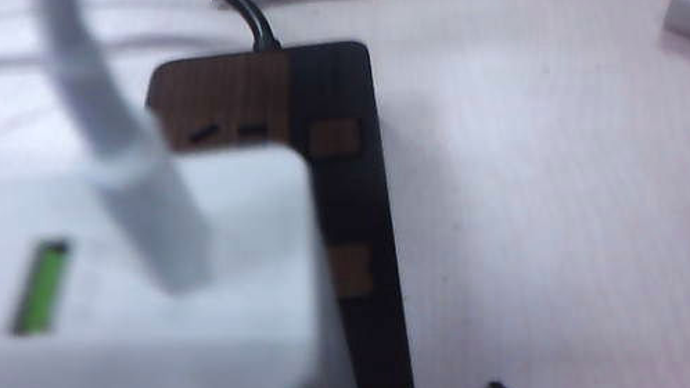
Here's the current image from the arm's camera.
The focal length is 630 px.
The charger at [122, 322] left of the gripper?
yes
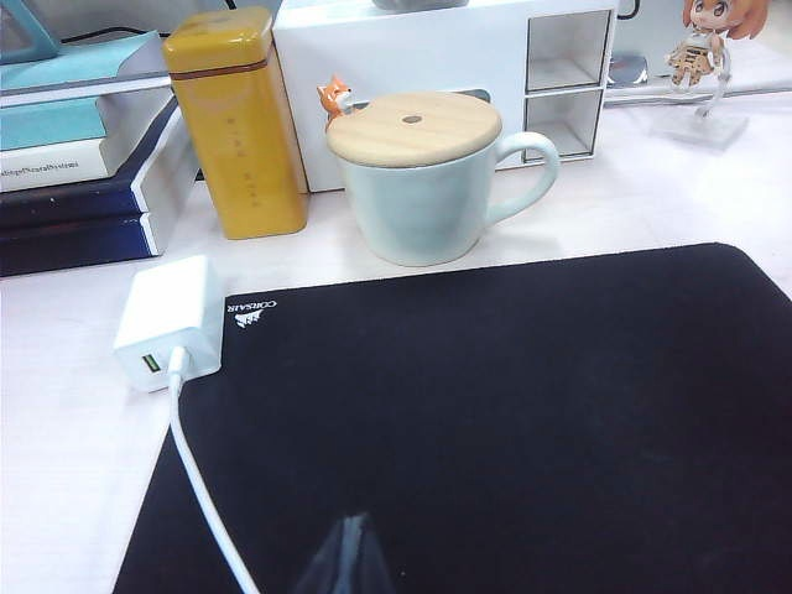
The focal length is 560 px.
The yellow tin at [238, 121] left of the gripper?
yes
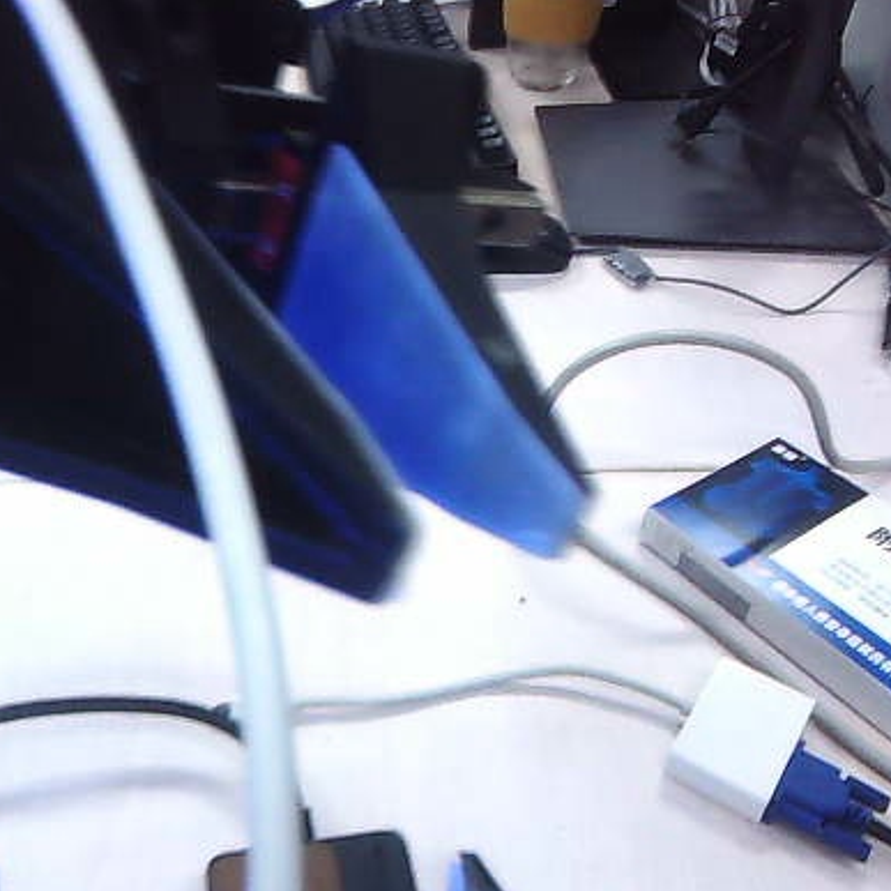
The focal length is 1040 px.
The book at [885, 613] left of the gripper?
no
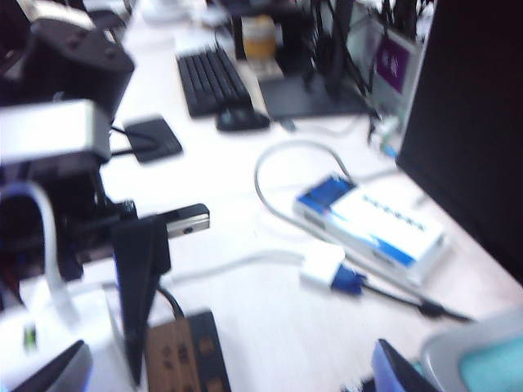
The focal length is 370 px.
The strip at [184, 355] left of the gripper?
yes
